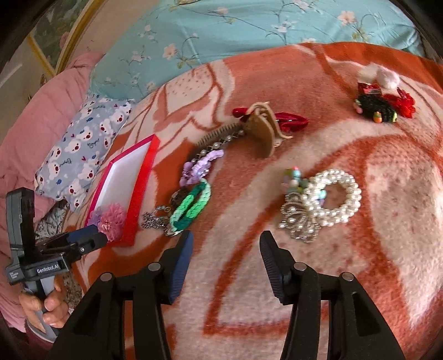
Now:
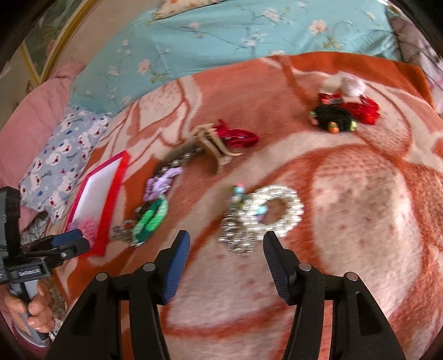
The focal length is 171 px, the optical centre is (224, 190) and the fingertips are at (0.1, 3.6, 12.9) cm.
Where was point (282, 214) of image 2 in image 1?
[343, 199]
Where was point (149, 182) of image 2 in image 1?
[186, 166]
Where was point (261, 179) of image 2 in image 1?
[315, 164]
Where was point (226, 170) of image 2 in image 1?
[276, 153]
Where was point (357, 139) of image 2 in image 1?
[398, 130]
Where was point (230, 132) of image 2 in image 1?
[277, 115]
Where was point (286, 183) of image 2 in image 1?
[341, 168]
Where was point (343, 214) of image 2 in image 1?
[394, 202]
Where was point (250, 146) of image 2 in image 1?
[298, 130]
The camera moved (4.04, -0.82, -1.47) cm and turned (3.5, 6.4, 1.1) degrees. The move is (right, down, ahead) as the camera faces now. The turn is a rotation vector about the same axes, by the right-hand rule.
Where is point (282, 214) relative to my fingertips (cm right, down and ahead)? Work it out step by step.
Same point in image 1: (343, 199)
Lens distortion: too large to triangulate
Depth ≈ 15.9 cm
Right of the camera ≈ 5.6 cm
Down from the camera ≈ 2.3 cm
From the fingertips = (right, down, depth) − fingertips = (5.6, 2.3, 15.9) − (0.1, 3.6, 12.9) = (5.5, -1.3, 3.0) cm
Between the fingers? no
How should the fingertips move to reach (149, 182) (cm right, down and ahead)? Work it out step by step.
Same point in image 1: (186, 166)
Lens distortion: too large to triangulate
Depth ≈ 29.9 cm
Right of the camera ≈ -14.0 cm
Down from the camera ≈ -1.5 cm
From the fingertips = (right, down, depth) − fingertips = (-14.0, -1.5, 29.9) − (0.1, 3.6, 12.9) = (-14.1, -5.1, 17.0) cm
Between the fingers? no
